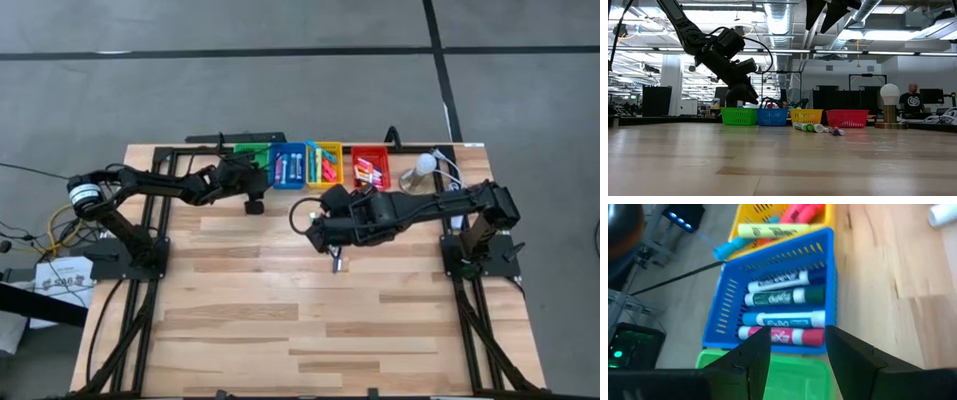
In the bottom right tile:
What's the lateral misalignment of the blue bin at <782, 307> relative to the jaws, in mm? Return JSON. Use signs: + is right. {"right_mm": -12}
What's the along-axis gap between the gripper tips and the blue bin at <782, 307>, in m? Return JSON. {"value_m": 0.115}
